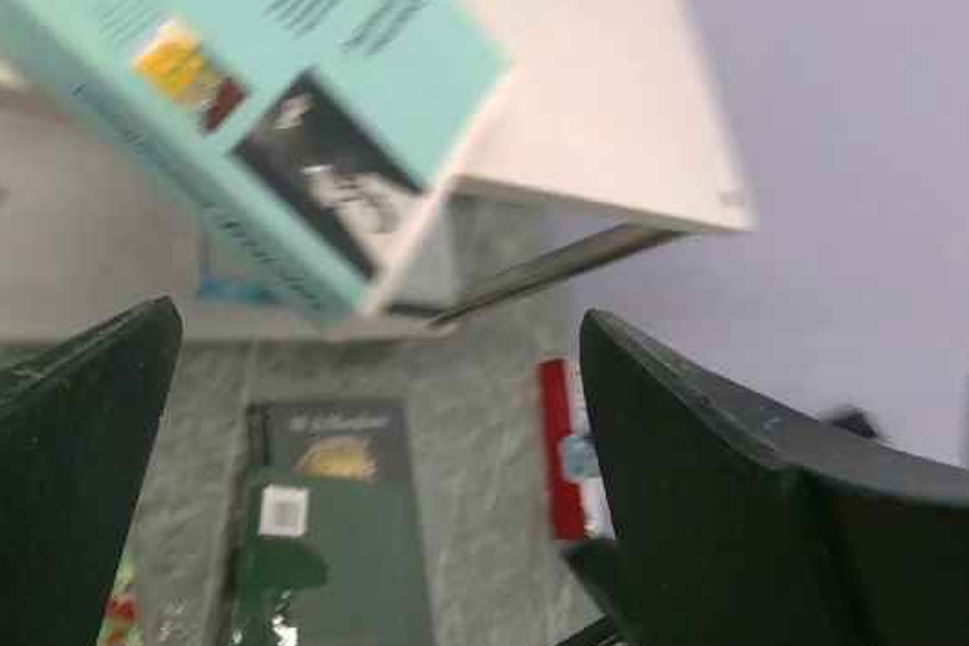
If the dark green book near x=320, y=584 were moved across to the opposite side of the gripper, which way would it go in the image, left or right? right
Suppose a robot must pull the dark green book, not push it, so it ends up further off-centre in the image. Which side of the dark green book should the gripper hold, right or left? left
